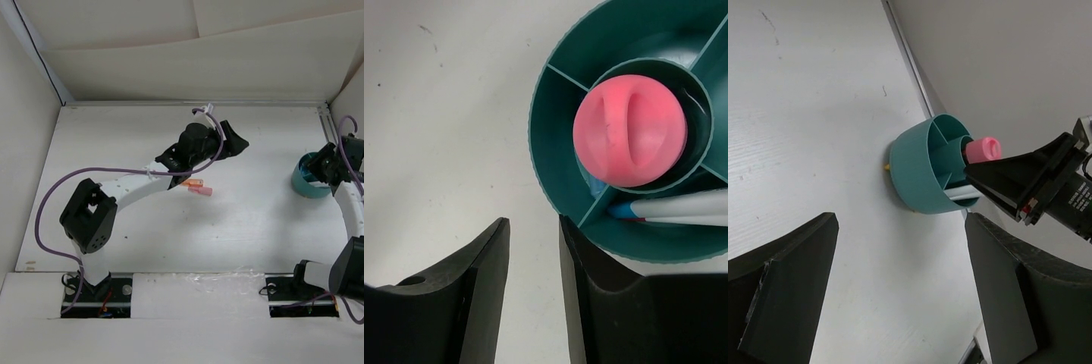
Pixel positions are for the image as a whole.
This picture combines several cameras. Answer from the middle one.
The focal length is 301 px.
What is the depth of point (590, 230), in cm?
19.4
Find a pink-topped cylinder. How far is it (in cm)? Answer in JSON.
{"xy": [630, 130], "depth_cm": 10.2}
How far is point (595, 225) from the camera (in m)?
0.205
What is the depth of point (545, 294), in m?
0.318
